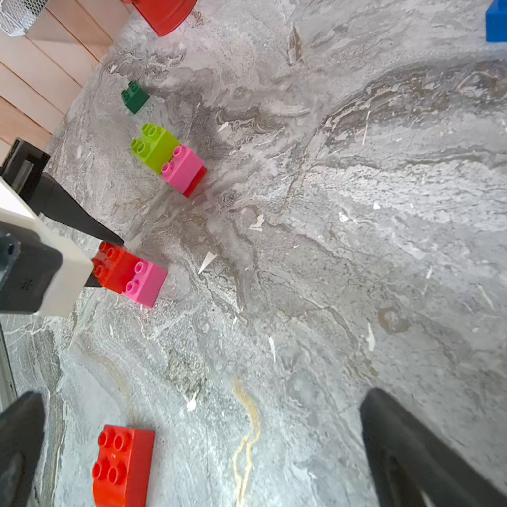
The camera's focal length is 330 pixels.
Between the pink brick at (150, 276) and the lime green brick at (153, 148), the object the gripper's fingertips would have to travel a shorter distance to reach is the pink brick.
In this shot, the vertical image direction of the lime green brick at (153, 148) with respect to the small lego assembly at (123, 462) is up.
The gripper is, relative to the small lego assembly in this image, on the right.
